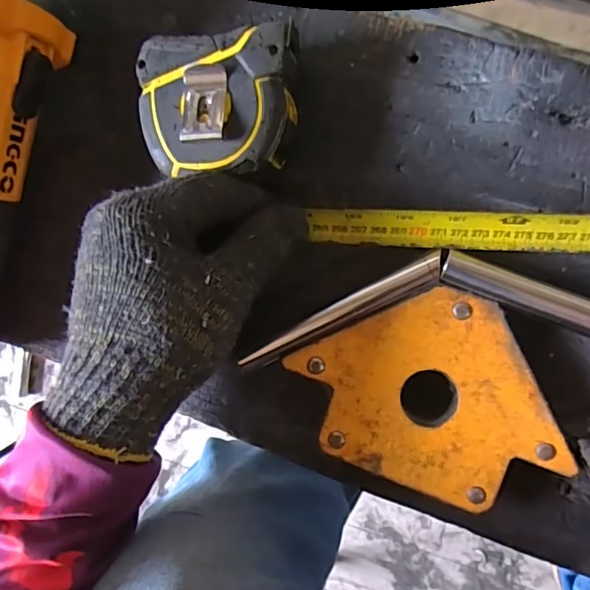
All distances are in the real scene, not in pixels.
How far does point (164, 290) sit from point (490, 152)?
18.0cm

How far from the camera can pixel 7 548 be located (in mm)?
208

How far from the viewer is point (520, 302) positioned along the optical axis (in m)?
0.26

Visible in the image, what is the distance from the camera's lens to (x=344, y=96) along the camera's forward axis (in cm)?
28.1

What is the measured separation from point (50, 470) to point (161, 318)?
0.250 ft

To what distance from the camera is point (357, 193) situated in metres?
0.29

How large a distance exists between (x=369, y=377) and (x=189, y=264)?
10.8cm

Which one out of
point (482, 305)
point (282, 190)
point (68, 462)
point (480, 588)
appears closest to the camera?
point (68, 462)

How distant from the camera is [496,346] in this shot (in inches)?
10.18

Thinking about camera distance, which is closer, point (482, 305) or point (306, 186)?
point (482, 305)

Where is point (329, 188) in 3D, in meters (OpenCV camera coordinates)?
(0.019, -0.059, 0.288)

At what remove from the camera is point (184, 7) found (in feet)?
0.98

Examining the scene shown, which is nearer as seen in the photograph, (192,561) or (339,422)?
(192,561)

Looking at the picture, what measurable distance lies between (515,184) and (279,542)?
0.23m

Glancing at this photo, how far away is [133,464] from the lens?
0.757 ft

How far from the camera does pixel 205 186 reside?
24.2cm

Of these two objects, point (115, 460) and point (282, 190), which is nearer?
point (115, 460)

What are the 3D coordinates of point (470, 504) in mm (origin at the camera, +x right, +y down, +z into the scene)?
(88, 105, 261)

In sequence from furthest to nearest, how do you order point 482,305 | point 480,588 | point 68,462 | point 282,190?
1. point 480,588
2. point 282,190
3. point 482,305
4. point 68,462

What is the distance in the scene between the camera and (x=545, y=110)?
266 millimetres

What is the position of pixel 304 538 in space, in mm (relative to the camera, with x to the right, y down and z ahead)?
(6, 157, 336)

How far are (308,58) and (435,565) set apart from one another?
641 millimetres
